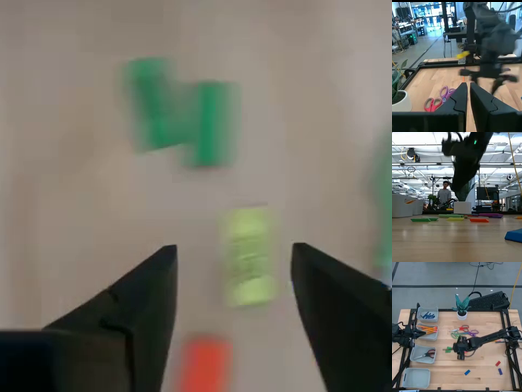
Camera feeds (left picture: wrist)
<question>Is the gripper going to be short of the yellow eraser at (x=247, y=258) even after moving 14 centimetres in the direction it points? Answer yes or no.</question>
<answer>No.</answer>
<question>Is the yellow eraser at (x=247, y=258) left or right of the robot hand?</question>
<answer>Right.</answer>
